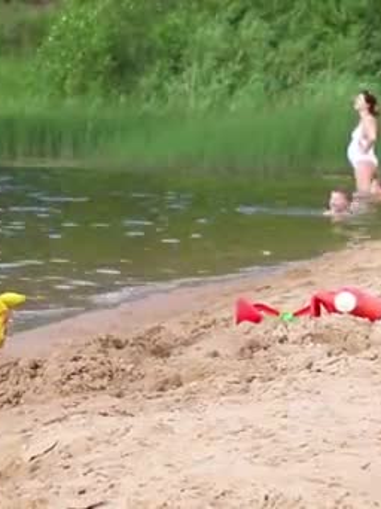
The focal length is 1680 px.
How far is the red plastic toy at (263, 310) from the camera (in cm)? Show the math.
Edge pixels: (234, 311), (310, 311)
Real span: about 33.7 cm
Span in pixels = 310 - 234 = 76 px
Depth = focal length * real span / span in pixels = 1680 * 33.7 / 76 = 744.9 cm
